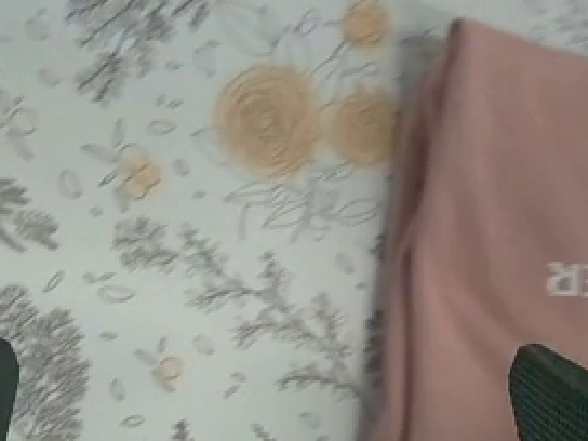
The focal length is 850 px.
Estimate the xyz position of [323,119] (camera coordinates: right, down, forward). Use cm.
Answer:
(1.1, -3.6, 31.3)

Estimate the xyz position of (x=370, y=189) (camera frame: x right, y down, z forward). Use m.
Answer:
(0.029, -0.012, 0.322)

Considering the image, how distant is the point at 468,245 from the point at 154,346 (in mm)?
117

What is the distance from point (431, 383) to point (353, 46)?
127 millimetres

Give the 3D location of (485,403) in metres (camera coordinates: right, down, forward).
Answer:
(0.071, 0.068, 0.313)

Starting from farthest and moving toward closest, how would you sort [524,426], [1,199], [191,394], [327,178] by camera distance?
[327,178]
[191,394]
[1,199]
[524,426]

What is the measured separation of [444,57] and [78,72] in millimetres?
126

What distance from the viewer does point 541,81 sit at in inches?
12.58

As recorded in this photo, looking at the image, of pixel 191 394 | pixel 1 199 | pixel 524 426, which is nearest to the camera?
pixel 524 426

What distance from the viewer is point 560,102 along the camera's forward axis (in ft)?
1.067

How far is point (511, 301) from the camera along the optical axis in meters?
0.316

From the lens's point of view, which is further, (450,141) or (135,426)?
(450,141)

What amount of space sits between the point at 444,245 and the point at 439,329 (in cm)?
3.0

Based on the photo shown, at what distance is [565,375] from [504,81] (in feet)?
0.660

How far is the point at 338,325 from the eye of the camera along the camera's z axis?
0.316m

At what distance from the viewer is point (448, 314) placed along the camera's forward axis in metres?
0.306

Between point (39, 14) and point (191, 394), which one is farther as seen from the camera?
point (191, 394)

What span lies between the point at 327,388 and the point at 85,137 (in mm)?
126

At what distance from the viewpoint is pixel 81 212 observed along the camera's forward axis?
0.895ft

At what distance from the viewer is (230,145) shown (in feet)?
0.972

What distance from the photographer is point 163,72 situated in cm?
28.5

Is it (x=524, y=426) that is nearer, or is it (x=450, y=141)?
(x=524, y=426)

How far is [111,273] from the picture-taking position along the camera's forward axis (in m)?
0.277
